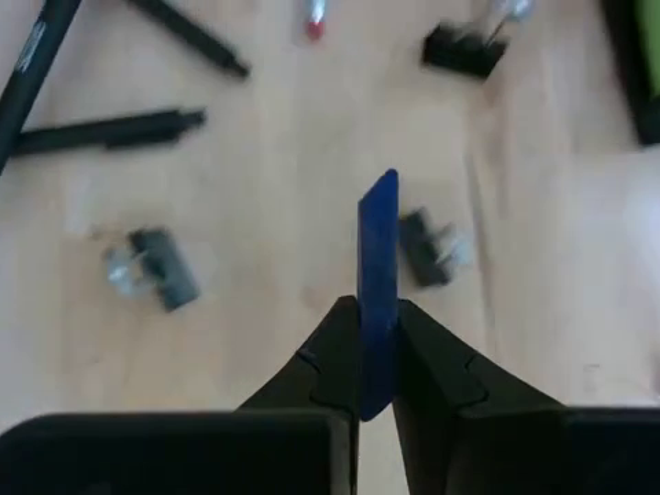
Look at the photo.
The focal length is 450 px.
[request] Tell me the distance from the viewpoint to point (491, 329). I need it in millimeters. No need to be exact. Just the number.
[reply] 198
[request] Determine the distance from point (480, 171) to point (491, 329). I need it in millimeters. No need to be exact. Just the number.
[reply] 72
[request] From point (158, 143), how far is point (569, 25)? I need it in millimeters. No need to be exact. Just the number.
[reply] 201
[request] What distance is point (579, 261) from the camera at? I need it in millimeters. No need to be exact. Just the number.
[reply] 204
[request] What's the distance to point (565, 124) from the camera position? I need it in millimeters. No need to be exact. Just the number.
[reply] 208
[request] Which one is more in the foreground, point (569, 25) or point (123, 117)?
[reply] point (123, 117)
